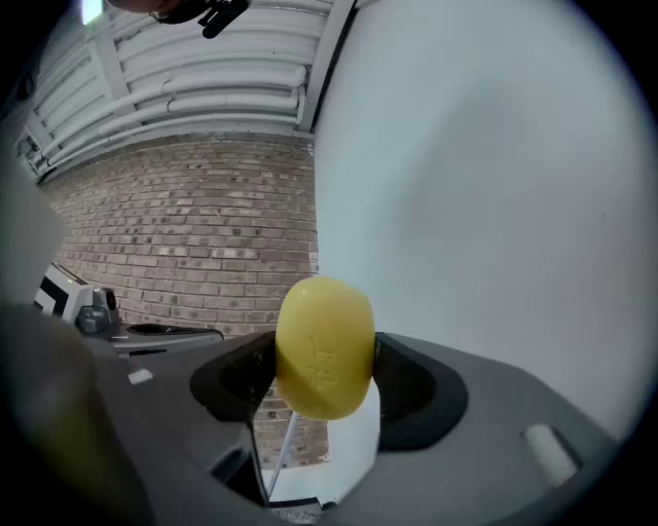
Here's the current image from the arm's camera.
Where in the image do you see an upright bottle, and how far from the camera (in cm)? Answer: I can't see the upright bottle here.
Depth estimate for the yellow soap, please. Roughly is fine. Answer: 7 centimetres
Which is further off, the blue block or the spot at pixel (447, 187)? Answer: The camera can't see the blue block from here.
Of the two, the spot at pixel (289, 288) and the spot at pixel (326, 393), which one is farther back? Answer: the spot at pixel (289, 288)
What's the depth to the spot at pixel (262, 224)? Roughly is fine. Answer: 75 centimetres
